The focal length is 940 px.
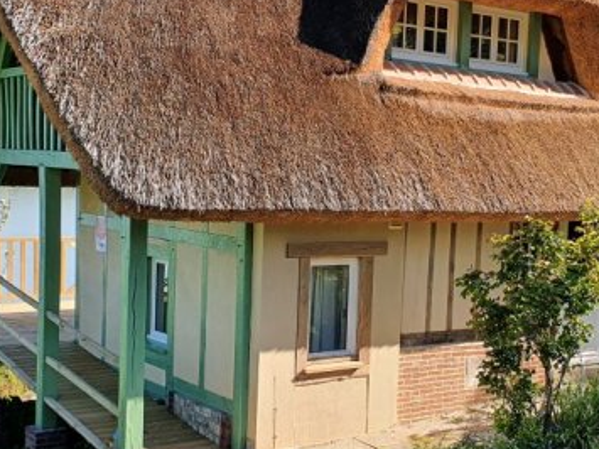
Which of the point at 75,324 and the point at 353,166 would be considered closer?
the point at 353,166

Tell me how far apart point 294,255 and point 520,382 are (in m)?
2.31

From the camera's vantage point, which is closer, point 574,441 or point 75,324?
point 574,441

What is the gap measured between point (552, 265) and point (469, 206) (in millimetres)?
1307

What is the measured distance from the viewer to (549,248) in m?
7.84

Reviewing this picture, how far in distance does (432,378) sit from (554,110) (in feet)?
11.1

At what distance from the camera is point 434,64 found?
409 inches

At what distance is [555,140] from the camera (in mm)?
10141

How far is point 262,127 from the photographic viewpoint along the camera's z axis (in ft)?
27.1

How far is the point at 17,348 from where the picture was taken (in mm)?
11957

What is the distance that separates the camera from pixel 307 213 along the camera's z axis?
799 cm

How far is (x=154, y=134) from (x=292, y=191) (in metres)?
1.21

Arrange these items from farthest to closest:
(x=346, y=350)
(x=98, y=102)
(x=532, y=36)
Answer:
(x=532, y=36), (x=346, y=350), (x=98, y=102)

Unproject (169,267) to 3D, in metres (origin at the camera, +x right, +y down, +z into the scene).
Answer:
(-1.34, 0.46, 10.00)

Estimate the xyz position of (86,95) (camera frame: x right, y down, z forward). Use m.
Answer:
(-1.66, -1.01, 7.70)

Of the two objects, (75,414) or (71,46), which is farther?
(75,414)

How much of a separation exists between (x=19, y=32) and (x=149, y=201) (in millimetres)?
1798

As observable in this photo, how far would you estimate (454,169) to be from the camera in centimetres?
908

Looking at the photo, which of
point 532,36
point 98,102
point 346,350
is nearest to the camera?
point 98,102

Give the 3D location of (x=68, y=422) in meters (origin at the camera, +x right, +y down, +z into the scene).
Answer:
(-2.29, 1.99, 9.64)

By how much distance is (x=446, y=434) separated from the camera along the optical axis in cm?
907

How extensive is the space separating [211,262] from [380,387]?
2053mm

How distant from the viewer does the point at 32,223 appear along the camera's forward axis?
121ft
